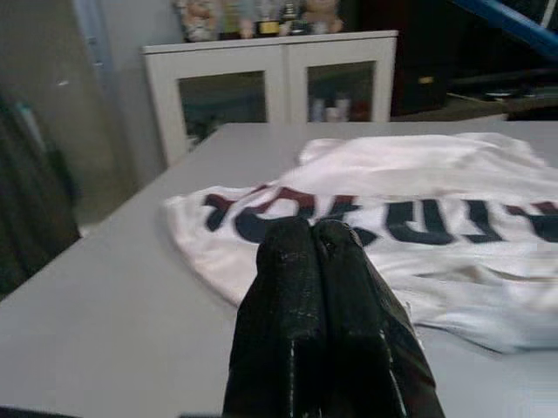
**what is distance between the point at (413, 222) and the point at (392, 242)
[cm]**
4.7 cm

**what is distance between the point at (385, 57) and the point at (209, 213)
[cm]**
95.0 cm

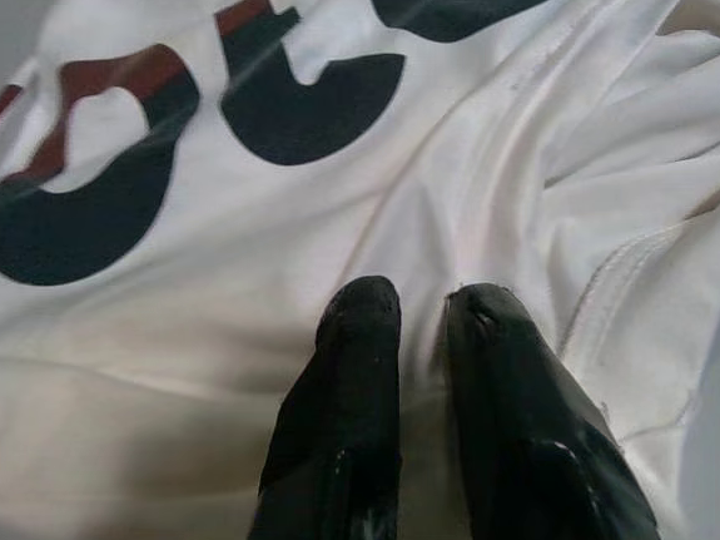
**what is distance between the point at (696, 20) and the point at (299, 1)
[cm]**
13.3 cm

**what is distance between the point at (172, 89) and the point at (70, 113)
[cm]**
3.9 cm

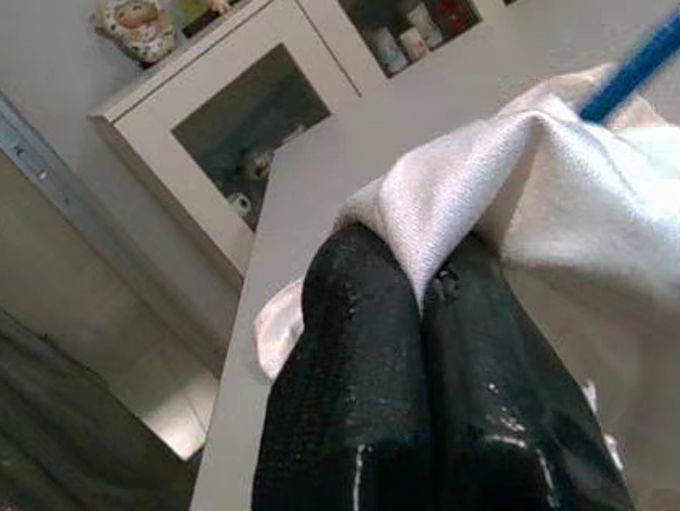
**what is distance between the point at (468, 292) and the point at (593, 216)
[cm]**
2.8 cm

**what is distance between the point at (300, 16) and the point at (200, 37)
[cm]**
17.2 cm

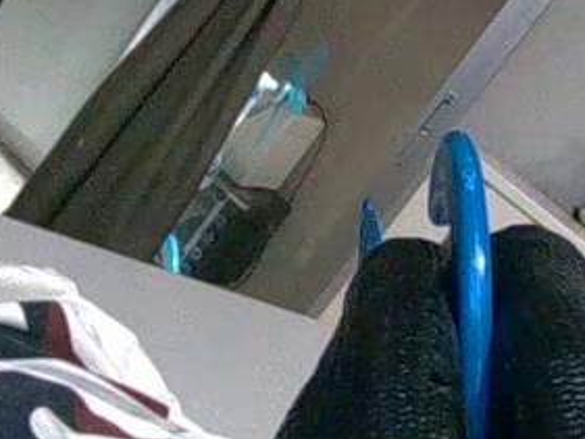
**what is distance between the point at (134, 269) and the point at (471, 296)
[cm]**
53.2 cm

**what is distance between the point at (454, 371) and the point at (255, 57)
[cm]**
131.1 cm

